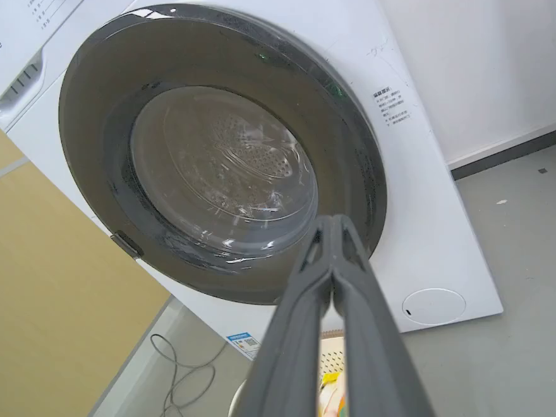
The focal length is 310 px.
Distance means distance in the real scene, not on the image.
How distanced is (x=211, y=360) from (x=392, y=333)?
3.424 ft

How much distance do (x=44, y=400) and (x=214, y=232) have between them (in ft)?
2.667

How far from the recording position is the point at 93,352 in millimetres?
1085

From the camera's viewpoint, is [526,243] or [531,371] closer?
[531,371]

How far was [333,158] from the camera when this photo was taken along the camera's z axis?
0.386m

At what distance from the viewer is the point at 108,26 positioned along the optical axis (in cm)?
38.1

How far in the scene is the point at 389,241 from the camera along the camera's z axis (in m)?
0.479

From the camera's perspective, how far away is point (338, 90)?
0.326 metres

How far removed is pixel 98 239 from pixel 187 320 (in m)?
0.439

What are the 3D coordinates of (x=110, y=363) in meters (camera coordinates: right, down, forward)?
(-0.550, 0.513, 1.109)

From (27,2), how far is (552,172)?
3.590 ft

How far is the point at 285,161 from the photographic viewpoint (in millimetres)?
487

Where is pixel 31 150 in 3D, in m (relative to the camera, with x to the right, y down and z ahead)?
(-0.415, -0.100, 0.583)

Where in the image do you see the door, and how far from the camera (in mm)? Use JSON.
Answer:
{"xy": [114, 70], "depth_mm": 411}

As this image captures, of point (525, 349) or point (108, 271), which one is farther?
point (108, 271)

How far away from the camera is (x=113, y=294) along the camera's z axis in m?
1.183

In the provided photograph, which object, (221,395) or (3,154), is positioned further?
(3,154)

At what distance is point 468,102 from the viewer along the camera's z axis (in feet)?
2.520
